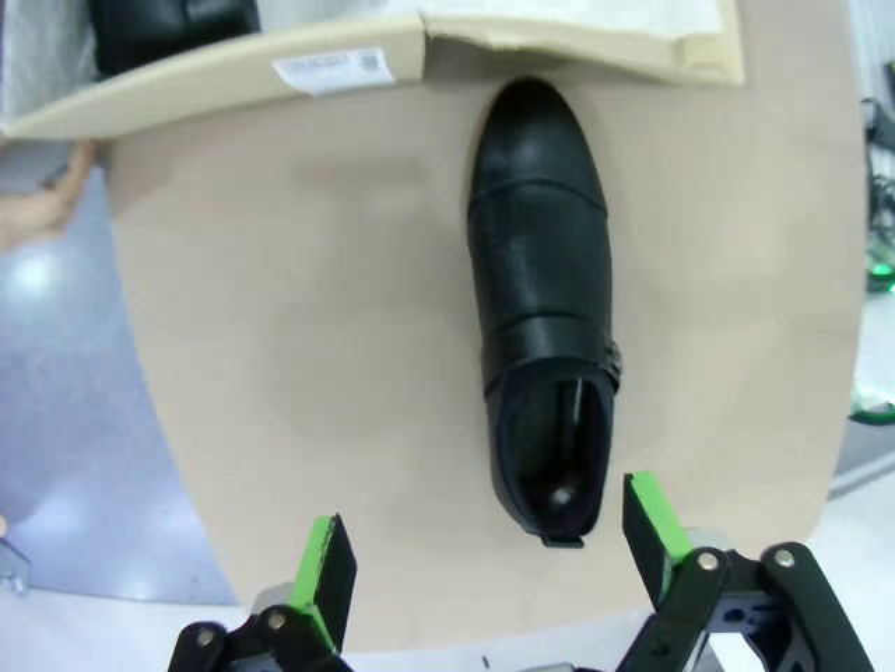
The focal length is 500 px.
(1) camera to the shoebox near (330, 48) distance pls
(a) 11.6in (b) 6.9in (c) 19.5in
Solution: (b) 6.9in
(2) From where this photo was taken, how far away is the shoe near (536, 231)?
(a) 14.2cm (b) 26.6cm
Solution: (b) 26.6cm
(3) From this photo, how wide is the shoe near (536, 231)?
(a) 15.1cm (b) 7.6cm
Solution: (b) 7.6cm
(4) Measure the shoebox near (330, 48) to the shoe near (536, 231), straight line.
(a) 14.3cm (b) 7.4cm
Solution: (a) 14.3cm
